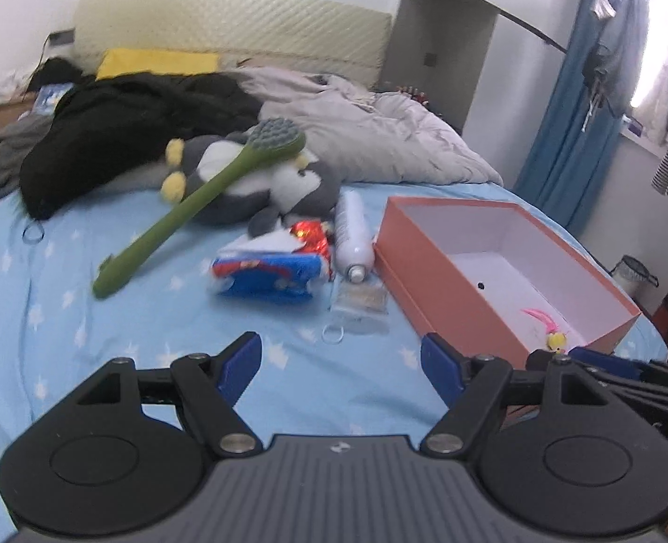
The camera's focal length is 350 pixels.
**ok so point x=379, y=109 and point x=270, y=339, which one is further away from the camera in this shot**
Of point x=379, y=109 and point x=270, y=339, the camera is farther from point x=379, y=109.

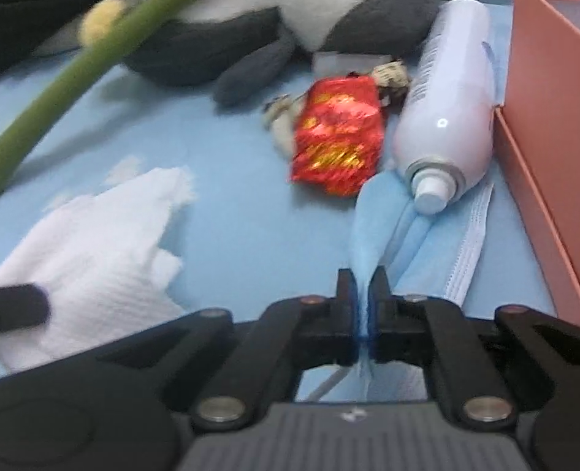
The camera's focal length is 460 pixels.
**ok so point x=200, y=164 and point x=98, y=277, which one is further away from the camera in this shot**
Of point x=200, y=164 and point x=98, y=277, the camera is farther from point x=200, y=164.

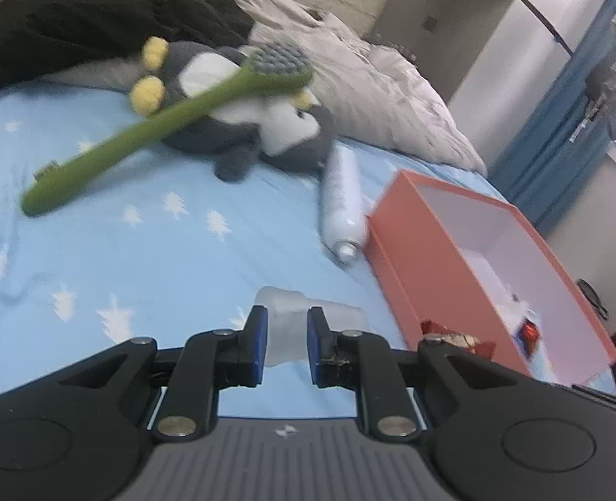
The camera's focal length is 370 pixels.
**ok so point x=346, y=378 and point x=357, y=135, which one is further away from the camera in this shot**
Of point x=346, y=378 and point x=357, y=135, the camera is farther from point x=357, y=135.

